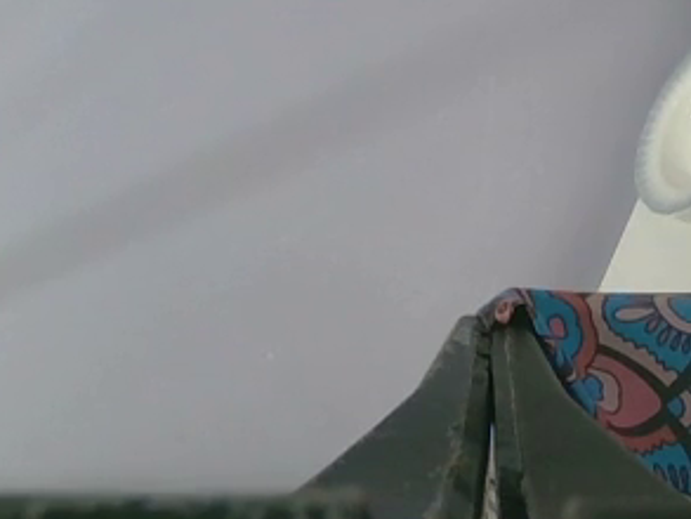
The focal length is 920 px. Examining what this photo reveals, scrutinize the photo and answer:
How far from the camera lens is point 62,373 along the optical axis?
1016mm

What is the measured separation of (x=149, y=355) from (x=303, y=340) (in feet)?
0.535

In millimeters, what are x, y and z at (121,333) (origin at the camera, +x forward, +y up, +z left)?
(1020, -77, 230)

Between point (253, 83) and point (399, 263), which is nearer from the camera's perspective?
point (253, 83)

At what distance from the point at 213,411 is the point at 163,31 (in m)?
0.412

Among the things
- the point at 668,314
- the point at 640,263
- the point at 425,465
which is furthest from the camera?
the point at 640,263

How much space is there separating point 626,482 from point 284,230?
96.3 cm

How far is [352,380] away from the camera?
1.087 metres

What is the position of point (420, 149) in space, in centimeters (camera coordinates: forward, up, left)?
(104.8, 12.6, -8.8)

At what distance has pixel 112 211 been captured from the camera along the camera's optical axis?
0.993 metres

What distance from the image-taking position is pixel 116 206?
0.993 m

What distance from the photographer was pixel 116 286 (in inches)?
39.73

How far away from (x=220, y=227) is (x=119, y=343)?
0.159m

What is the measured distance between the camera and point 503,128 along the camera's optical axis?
1062mm

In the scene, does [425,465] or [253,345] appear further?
[253,345]

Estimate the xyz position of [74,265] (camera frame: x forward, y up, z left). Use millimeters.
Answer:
(996, -5, 271)

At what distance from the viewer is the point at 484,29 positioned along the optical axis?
1.034 m

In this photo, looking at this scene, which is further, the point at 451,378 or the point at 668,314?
the point at 668,314

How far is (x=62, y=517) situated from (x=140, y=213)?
3.230 ft

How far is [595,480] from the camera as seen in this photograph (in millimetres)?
78

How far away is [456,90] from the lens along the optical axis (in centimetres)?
104.2

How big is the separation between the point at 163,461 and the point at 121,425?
62mm

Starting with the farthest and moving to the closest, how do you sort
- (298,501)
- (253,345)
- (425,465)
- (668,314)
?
(253,345) > (668,314) > (425,465) > (298,501)
